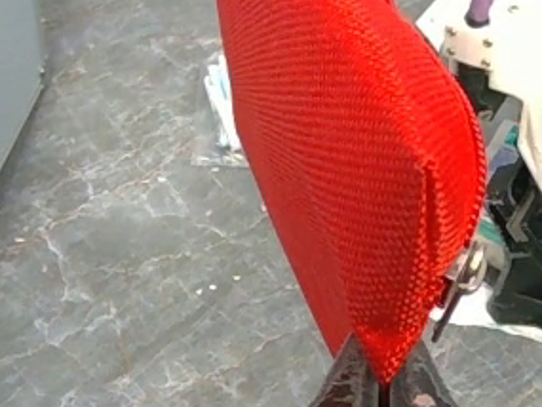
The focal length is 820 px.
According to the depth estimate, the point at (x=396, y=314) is 10.9 cm from the camera.
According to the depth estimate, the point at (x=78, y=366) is 41.4 cm from the camera.
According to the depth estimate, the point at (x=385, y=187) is 10.4 cm from the camera.
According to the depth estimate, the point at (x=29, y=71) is 46.9 cm from the camera.
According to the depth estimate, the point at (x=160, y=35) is 52.6 cm from the camera.
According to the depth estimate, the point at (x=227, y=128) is 48.1 cm from the camera.
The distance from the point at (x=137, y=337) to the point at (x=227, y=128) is 13.1 cm.
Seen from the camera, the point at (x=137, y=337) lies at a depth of 42.3 cm.
